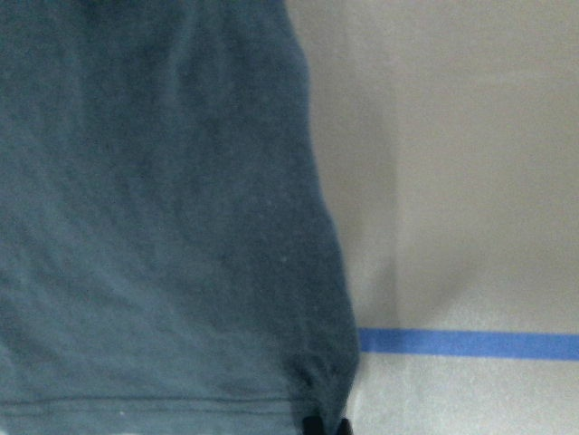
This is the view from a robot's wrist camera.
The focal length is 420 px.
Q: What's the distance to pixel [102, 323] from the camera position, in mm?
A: 149mm.
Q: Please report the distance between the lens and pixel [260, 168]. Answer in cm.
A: 11.7cm.
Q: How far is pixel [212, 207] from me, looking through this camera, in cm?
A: 12.2cm.
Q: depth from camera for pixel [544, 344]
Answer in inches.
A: 5.0in.
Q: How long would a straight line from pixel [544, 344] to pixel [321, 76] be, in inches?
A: 4.1in.
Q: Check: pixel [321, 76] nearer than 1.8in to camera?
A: No.
